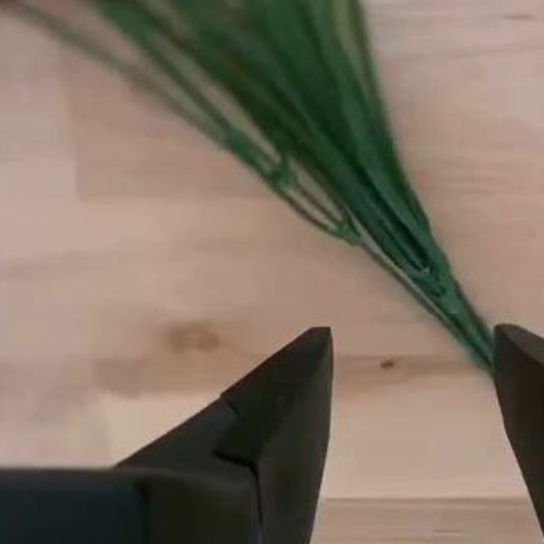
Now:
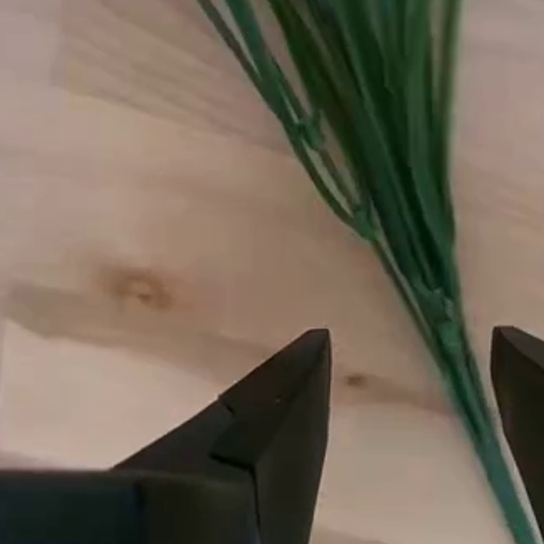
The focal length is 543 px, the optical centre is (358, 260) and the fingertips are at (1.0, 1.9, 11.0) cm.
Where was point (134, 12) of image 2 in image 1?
[123, 125]
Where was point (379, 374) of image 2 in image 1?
[406, 354]
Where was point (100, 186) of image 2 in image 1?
[140, 265]
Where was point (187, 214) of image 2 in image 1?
[213, 268]
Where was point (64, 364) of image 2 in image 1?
[151, 415]
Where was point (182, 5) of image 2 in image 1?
[155, 108]
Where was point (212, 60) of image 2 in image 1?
[193, 143]
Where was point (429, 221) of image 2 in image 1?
[402, 215]
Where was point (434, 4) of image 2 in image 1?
[346, 44]
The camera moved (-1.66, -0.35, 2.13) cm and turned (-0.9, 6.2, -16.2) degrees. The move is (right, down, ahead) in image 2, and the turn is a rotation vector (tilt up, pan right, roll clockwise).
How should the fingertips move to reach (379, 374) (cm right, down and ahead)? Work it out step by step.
Match in image 1: (406, 354)
Lens distortion: small
Without the rotation = (406, 354) rotated by (0.9, -6.2, 16.2) degrees = (321, 347)
Parallax in x = 321 - 379 = -58 px
Pixels from centre = 321 - 358 = -37 px
Depth = (focal length * move right - pixels from centre * move ahead) / parallax = (543 * (-1.66) - (-37) * 2.13) / (-58) = (-901.38 - (-78.81)) / (-58) = -822.57 / (-58) = 14.2 cm
Right of the camera = (x - centre x) * depth / focal length = (379 - 358) * 14.2 / 543 = 0.5 cm
Down from the camera = (y - centre y) * depth / focal length = (374 - 260) * 14.2 / 543 = 3.0 cm
Offset = (right, down, depth) - fingertips = (0.5, 3.0, 14.2) - (1.0, 1.9, 11.0) = (-0.5, 1.1, 3.2) cm
Between the fingers? no
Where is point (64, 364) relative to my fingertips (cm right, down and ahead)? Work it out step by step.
Match in image 1: (151, 415)
Lens distortion: small
Without the rotation = (151, 415) rotated by (0.9, -6.2, 16.2) degrees = (46, 338)
Parallax in y = 338 - 364 = -26 px
Pixels from centre = 338 - 260 = 78 px
Depth = (focal length * move down - pixels from centre * move ahead) / parallax = (543 * (-0.35) - 78 * 2.13) / (-26) = (-190.05 - 166.14) / (-26) = -356.19 / (-26) = 13.7 cm
Right of the camera = (x - centre x) * depth / focal length = (64 - 358) * 13.7 / 543 = -7.4 cm
Down from the camera = (y - centre y) * depth / focal length = (364 - 260) * 13.7 / 543 = 2.6 cm
Offset = (right, down, depth) - fingertips = (-7.4, 2.6, 13.7) - (1.0, 1.9, 11.0) = (-8.4, 0.7, 2.7) cm
Between the fingers? no
